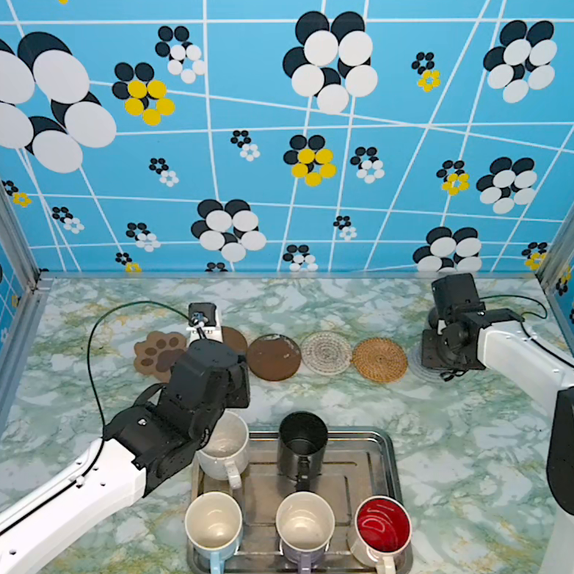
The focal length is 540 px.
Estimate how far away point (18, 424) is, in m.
0.998
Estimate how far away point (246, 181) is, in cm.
108.2
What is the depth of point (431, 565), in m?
0.838
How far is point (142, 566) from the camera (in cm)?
83.9
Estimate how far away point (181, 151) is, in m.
1.036
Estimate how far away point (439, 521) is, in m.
0.884
